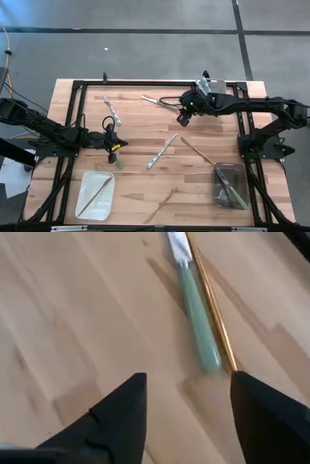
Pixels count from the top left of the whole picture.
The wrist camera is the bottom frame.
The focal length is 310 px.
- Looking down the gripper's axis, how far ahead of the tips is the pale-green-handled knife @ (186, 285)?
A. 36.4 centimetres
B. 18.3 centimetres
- B.
